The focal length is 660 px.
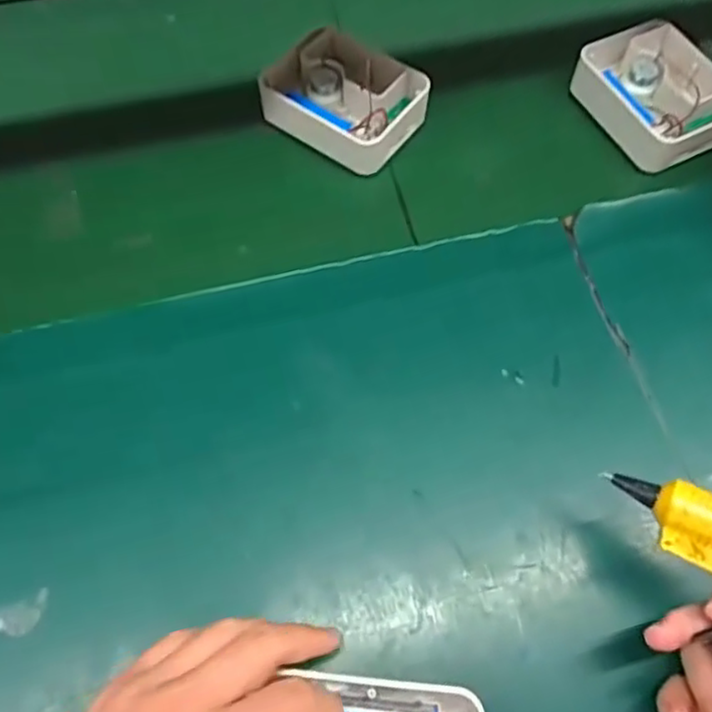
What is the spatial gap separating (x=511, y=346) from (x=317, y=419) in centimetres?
15.4

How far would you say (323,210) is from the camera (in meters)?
0.665

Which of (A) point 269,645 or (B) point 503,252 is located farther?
(B) point 503,252

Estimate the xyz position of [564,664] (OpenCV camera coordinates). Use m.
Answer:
(0.125, 0.186, 0.396)

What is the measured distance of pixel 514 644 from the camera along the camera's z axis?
1.316ft

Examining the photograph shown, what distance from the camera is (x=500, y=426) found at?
18.22 inches

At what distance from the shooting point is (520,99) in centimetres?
80.1

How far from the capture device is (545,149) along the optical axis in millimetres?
811

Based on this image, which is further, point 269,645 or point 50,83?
point 50,83

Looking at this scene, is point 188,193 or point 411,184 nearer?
point 188,193

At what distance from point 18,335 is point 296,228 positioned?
0.925 ft

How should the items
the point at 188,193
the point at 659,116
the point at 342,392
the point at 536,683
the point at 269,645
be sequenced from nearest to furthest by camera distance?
the point at 269,645 → the point at 536,683 → the point at 342,392 → the point at 659,116 → the point at 188,193

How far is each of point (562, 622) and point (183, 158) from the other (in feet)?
1.679

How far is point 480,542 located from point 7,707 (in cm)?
29.6

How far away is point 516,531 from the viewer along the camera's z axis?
0.430m

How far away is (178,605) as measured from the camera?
412 millimetres

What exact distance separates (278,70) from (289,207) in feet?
0.434

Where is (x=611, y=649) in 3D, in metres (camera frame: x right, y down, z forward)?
(0.154, 0.176, 0.396)

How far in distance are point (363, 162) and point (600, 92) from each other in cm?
22.0

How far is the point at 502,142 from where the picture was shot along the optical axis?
831 mm

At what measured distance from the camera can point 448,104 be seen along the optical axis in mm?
839

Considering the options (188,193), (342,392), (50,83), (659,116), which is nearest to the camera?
(342,392)

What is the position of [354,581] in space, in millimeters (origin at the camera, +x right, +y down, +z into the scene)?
(-1, 143, 417)
